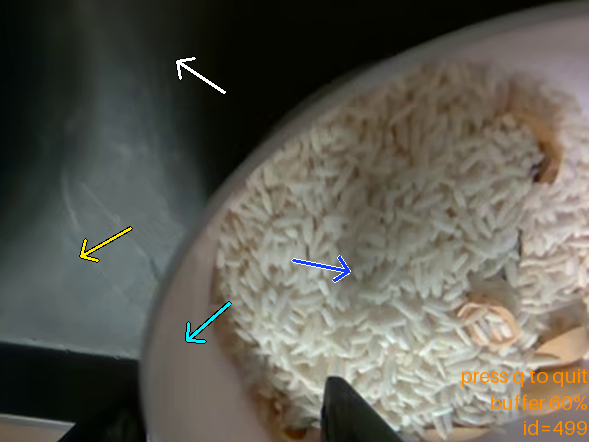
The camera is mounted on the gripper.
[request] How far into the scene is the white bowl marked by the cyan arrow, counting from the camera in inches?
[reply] 4.0 in.
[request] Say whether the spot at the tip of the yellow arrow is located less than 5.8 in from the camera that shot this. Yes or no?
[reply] Yes.
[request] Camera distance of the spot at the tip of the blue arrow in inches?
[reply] 4.5 in.
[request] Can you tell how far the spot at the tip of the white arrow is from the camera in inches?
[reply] 4.0 in.
